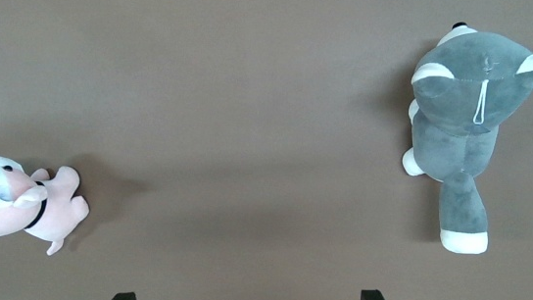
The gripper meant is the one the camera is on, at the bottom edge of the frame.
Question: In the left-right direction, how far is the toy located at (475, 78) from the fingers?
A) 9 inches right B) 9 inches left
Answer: A) 9 inches right

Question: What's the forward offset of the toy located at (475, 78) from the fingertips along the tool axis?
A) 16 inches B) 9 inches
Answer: B) 9 inches

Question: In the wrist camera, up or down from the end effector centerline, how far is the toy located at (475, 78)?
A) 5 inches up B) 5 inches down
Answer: A) 5 inches up

